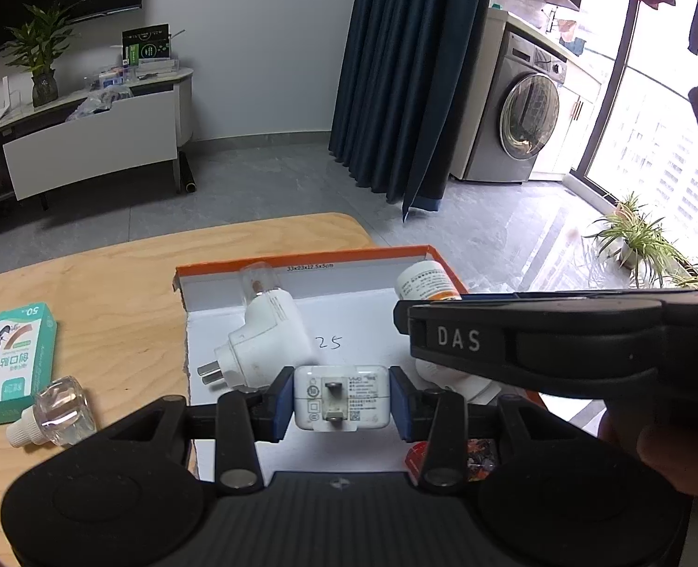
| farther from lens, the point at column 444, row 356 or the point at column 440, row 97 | The point at column 440, row 97 |
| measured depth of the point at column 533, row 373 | 7 cm |
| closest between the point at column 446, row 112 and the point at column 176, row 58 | The point at column 446, row 112 |
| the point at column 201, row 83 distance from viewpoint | 121 cm |
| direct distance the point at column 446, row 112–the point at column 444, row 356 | 102 cm |
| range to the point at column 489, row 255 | 117 cm |
